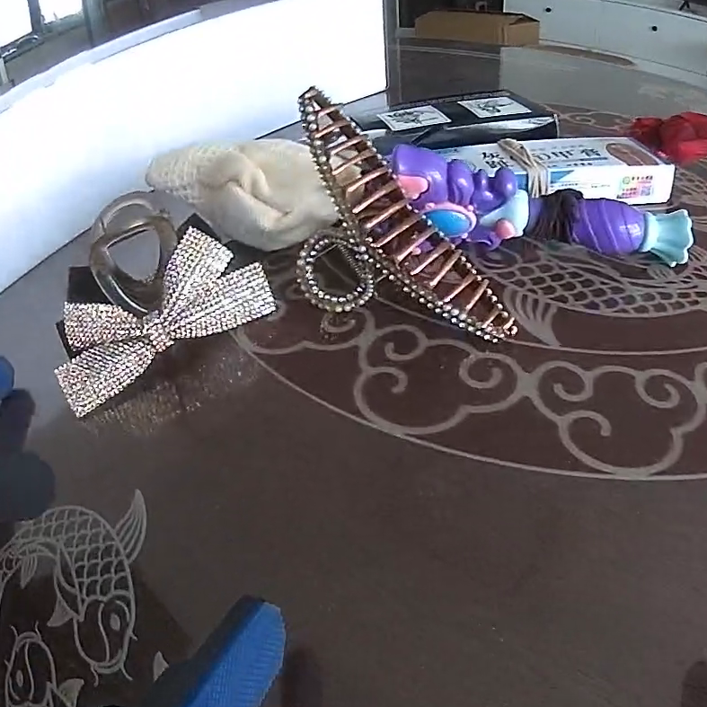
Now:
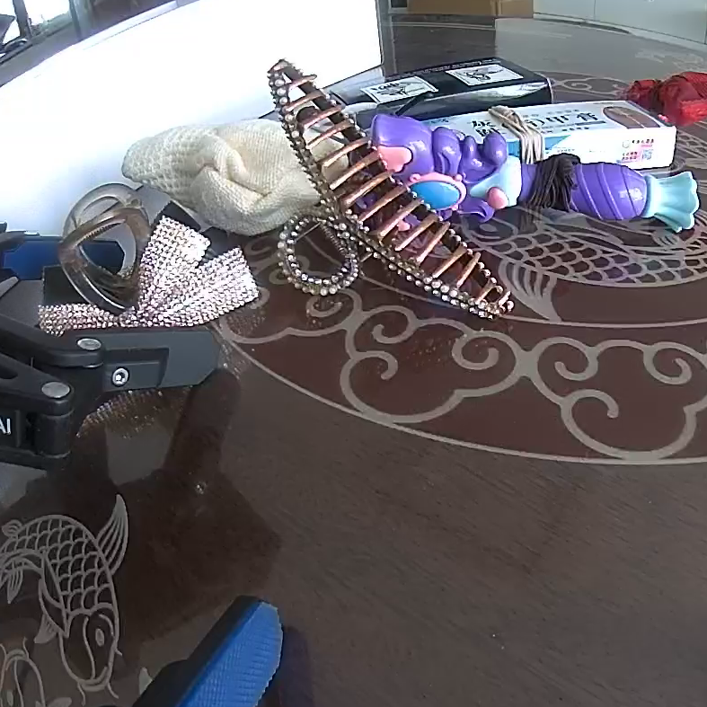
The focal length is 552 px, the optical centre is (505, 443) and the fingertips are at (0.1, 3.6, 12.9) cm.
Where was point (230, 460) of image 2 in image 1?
[245, 462]
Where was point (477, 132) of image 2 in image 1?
[487, 164]
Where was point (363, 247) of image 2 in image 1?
[380, 269]
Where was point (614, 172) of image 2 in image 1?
[614, 208]
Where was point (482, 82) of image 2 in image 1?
[493, 114]
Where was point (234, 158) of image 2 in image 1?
[259, 176]
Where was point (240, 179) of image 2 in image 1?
[263, 196]
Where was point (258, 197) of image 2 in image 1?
[279, 215]
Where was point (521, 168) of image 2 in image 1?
[528, 201]
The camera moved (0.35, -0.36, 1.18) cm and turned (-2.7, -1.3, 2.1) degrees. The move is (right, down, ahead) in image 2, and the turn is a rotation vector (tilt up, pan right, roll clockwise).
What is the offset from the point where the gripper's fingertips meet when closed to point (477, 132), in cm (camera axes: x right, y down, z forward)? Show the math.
In image 1: (487, 164)
Lens distortion: noticeable, but triangulation still works here
Corrected for the turn = (487, 164) rotated by (2.7, 1.3, -2.1) degrees = (488, 131)
Shift in x = 488 - 477 = 11 px
Pixels from centre = 488 - 505 = -17 px
Depth = (focal length × move right - pixels from centre × move ahead) / shift = (552 × 0.35 - (-17) × 1.18) / 11 = (193.2 - (-20.06)) / 11 = 213.26 / 11 = 19.4 cm
Right of the camera ≈ -1.1 cm
Down from the camera ≈ -12.4 cm
From the fingertips = (right, down, depth) - fingertips = (-1.1, -12.4, 19.4) - (0.1, 3.6, 12.9) = (-1.2, -16.0, 6.5) cm
Is that point where the fingertips would close? no
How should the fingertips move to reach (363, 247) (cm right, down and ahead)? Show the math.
In image 1: (380, 269)
Lens distortion: too large to triangulate
Depth by eye ≈ 18.6 cm
Right of the camera ≈ -5.2 cm
Down from the camera ≈ -7.1 cm
From the fingertips = (right, down, depth) - fingertips = (-5.2, -7.1, 18.6) - (0.1, 3.6, 12.9) = (-5.3, -10.7, 5.7) cm
Is that point where the fingertips would close? no
